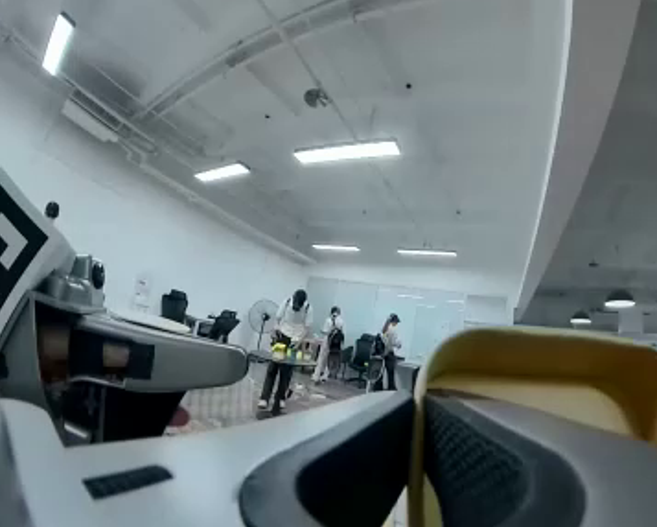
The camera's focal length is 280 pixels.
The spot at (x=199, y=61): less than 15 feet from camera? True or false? True.
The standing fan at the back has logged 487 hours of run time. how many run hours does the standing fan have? The standing fan has logged 487 hours of run time.
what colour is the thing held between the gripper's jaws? Yellow
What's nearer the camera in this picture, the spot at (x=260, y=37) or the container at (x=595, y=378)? The container at (x=595, y=378).
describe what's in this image A wide-angle view from a gripper pinching the rim of a yellow object, with three people standing near desks and chairs in a white room behind it.
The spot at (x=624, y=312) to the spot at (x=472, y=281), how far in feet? 11.8 feet.
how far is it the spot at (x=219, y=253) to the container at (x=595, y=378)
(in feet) 21.0 feet.
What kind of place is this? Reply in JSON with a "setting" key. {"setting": "indoor office or lab-style workspace"}
